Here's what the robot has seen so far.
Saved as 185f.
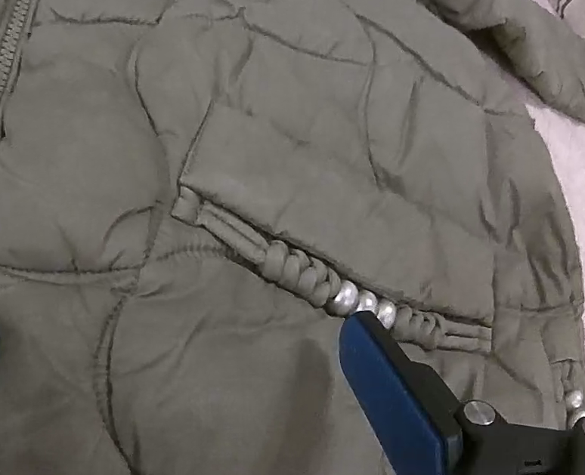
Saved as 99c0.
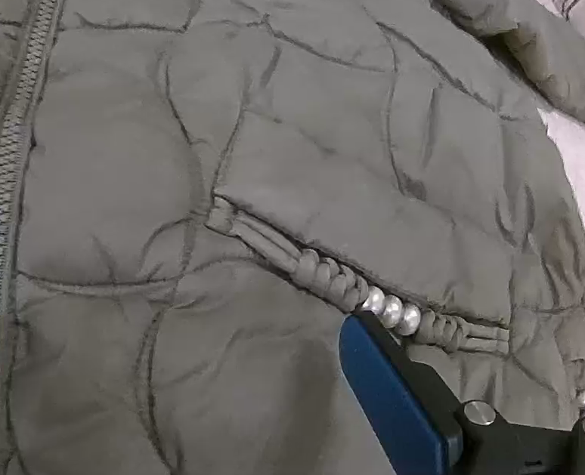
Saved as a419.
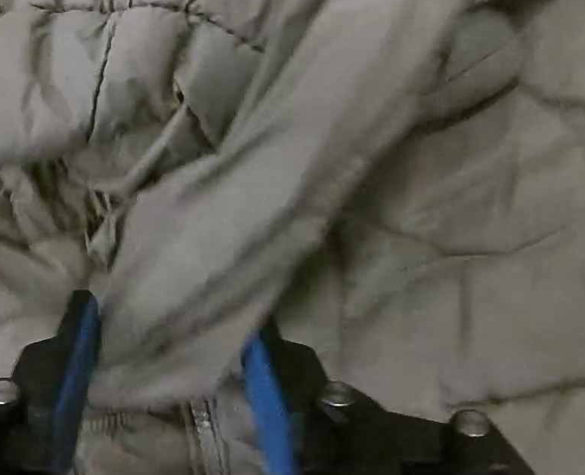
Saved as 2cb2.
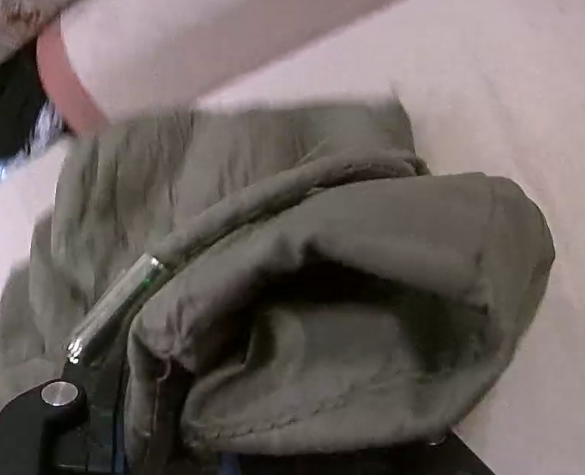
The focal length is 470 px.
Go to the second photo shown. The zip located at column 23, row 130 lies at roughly 0.121 metres from the camera.
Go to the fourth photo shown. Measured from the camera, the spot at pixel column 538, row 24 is 0.443 metres away.
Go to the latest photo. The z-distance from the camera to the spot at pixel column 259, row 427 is 0.070 metres.
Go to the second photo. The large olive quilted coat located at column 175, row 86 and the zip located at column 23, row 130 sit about 0.053 metres from each other.
